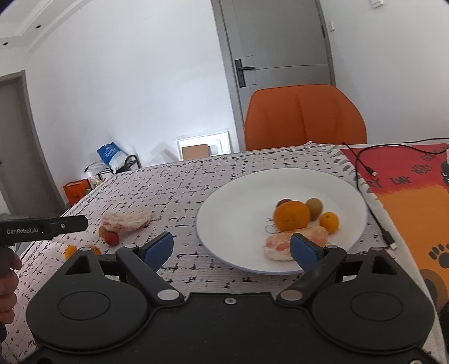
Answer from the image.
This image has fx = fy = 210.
(1) Is point [279, 50] or the kiwi at [314, 208] the nearer one?
Solution: kiwi at [314, 208]
(2) What's the range from the camera to the white plate at [241, 207] (feet)? Just the number.
Solution: 0.9
(3) What's the distance from my viewpoint to the small orange fruit at [329, 221] (feet)? Just the number.
Solution: 0.7
(4) In terms of depth, which comes first from the camera: point [242, 69] or point [149, 128]?
Solution: point [242, 69]
(5) Could you work out the distance between the small orange fruit at [329, 221] and the white plate at [241, 207] (feet)? Just the number.
Solution: 0.4
(6) Is point [178, 73] farther from the camera than point [380, 63], or is it the other way around?
Solution: point [178, 73]
(7) how far away is point [139, 86] from the camera in this shot
Use feet. Just the number.
Solution: 5.1
(8) Could you estimate how far point [123, 164] is from the camera (feet)? Just the number.
Solution: 5.6
